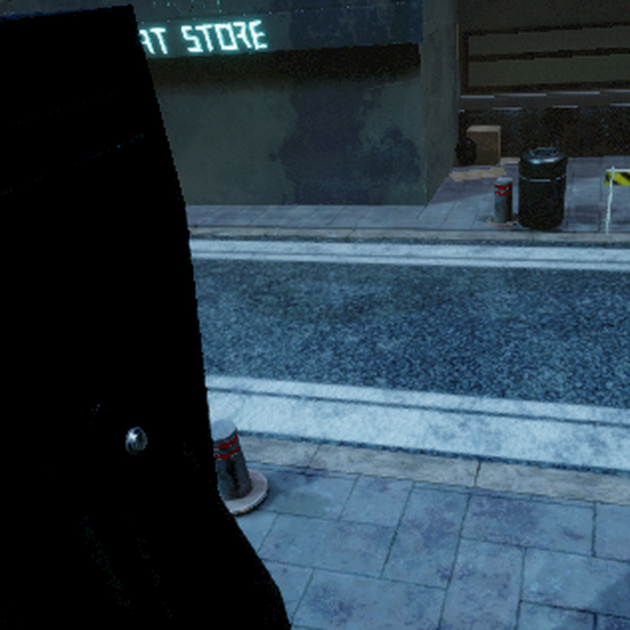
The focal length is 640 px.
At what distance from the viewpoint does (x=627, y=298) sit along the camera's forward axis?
6386 mm

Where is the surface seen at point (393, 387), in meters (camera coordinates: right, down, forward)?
(0.71, 0.66, 5.53)

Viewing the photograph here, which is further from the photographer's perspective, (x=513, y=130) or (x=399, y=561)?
(x=513, y=130)

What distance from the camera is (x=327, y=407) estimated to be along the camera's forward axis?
17.7 ft

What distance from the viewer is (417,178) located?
9580 mm

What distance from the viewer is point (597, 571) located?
3431 millimetres

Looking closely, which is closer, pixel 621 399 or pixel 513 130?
pixel 621 399

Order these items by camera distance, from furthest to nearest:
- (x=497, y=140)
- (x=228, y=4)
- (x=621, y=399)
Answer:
(x=497, y=140) → (x=228, y=4) → (x=621, y=399)

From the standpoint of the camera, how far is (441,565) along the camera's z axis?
3.68m

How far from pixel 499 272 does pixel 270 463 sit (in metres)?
3.93

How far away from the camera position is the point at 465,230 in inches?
341

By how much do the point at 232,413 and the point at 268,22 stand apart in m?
5.91

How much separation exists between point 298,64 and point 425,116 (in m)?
1.90

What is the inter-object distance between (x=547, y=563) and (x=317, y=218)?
23.0ft

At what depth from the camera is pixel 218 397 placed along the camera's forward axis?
19.0 ft

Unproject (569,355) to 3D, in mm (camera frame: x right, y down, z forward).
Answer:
(2326, 378, 5565)

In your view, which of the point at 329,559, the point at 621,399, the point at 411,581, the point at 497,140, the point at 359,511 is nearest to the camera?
the point at 411,581

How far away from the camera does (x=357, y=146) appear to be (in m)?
9.72

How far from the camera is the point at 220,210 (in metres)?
10.8

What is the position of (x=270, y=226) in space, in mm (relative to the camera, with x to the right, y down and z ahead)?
(-590, -1233, 9759)

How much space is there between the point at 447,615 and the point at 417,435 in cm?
170

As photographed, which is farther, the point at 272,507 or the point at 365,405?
the point at 365,405

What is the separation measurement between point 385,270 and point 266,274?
4.96 feet
